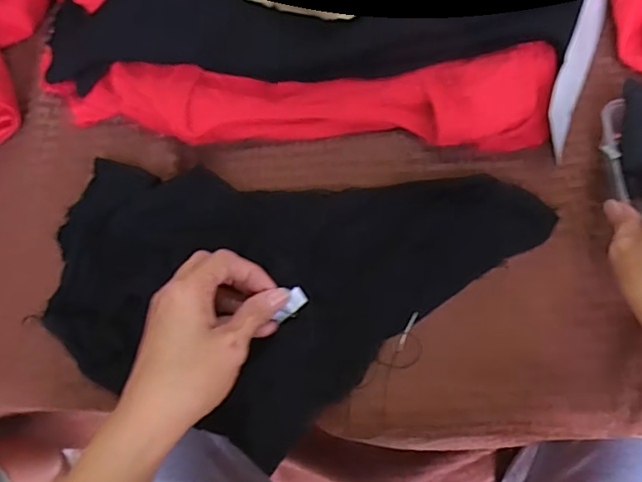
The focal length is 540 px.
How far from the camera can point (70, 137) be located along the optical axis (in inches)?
20.32

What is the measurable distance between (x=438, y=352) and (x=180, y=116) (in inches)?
11.78

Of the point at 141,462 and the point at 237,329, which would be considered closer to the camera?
the point at 141,462

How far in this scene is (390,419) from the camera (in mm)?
414

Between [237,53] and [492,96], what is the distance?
22.9 cm

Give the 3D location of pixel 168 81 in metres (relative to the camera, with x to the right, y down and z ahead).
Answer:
(-0.136, -0.142, 0.476)

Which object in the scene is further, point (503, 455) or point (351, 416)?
point (503, 455)

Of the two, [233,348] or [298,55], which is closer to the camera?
[233,348]

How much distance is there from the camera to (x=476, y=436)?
419mm

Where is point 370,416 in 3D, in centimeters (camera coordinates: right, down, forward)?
(3.8, 13.6, 41.4)

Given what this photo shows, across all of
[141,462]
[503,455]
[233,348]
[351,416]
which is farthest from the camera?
[503,455]

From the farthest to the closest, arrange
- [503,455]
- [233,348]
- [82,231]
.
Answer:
[503,455]
[82,231]
[233,348]

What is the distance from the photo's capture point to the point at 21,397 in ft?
1.367

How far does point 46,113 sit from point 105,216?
0.159 m

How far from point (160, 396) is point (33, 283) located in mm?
212

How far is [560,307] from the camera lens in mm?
438

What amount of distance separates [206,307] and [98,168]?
21.6 centimetres

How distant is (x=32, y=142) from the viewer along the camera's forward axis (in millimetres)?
517

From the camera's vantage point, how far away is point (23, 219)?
46.7cm

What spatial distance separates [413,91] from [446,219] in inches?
4.82

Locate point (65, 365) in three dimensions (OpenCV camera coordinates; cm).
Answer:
(-20.2, 9.9, 42.4)

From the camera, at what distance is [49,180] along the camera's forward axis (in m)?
0.492

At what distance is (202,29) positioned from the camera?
0.476 metres
